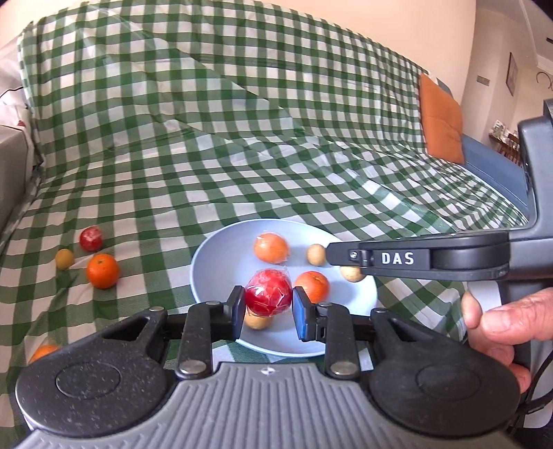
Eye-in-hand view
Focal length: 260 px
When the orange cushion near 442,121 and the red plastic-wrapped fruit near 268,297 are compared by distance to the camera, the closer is the red plastic-wrapped fruit.
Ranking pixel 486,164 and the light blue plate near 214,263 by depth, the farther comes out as pixel 486,164.
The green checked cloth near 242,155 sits 55 centimetres from the camera.
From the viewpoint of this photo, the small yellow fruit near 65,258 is 23 centimetres away.
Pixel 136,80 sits 45 centimetres from the camera.
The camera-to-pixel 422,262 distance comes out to 11 centimetres.
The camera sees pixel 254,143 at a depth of 57 centimetres.
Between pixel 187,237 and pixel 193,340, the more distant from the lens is pixel 187,237.
